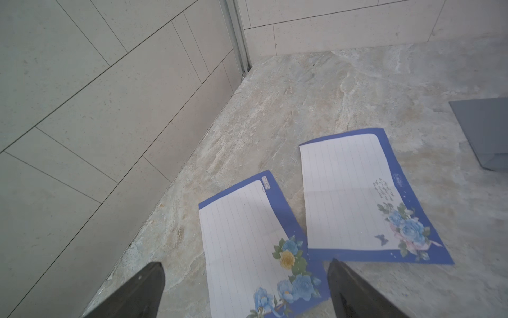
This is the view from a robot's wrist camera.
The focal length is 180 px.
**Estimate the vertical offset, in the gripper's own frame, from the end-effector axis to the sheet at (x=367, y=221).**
Shift 5.0 cm down.

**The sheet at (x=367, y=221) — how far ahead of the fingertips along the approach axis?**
Around 8.6 cm to go.

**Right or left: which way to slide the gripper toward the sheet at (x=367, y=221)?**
Right.

